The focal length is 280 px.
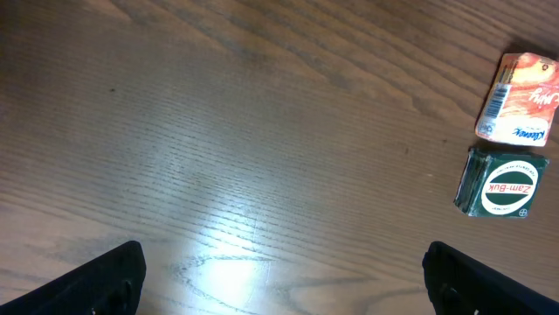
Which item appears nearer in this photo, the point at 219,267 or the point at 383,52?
the point at 383,52

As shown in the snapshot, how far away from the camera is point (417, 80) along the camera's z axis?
25.0 centimetres

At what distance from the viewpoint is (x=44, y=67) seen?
219mm

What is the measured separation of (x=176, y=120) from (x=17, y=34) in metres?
0.128

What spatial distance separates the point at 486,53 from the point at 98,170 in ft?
1.174

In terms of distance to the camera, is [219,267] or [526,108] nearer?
[526,108]

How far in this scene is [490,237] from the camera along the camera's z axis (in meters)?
0.310

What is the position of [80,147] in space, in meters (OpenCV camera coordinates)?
(-0.172, -0.009, 0.240)

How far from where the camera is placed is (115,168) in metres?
0.248

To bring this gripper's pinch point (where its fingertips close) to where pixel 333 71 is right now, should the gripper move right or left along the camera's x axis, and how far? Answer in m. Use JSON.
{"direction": "right", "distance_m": 0.045}

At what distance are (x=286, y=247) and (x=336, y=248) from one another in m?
0.053

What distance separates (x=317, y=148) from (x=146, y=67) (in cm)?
15.9

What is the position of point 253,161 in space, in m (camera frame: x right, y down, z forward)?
(-0.026, 0.003, 0.258)

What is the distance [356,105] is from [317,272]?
0.178m

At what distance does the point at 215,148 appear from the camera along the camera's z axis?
0.251 m

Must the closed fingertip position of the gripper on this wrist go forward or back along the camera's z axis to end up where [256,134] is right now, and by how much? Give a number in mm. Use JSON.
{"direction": "forward", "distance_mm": 156}

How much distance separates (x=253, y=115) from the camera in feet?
0.806

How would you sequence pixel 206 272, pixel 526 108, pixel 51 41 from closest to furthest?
pixel 51 41 < pixel 526 108 < pixel 206 272

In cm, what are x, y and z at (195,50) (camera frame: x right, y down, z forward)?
(-6.9, -8.6, 22.6)

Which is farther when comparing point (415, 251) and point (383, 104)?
point (415, 251)

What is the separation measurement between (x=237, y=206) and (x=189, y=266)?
8.2cm

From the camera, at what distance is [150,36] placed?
0.721 ft

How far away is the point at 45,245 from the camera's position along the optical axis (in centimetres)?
26.3

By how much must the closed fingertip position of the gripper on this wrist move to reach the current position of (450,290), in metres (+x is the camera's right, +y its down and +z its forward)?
(0.050, 0.005, -0.014)

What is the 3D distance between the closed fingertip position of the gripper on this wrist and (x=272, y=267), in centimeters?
21.5

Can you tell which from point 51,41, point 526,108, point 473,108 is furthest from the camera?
point 473,108

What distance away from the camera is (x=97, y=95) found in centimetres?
22.9
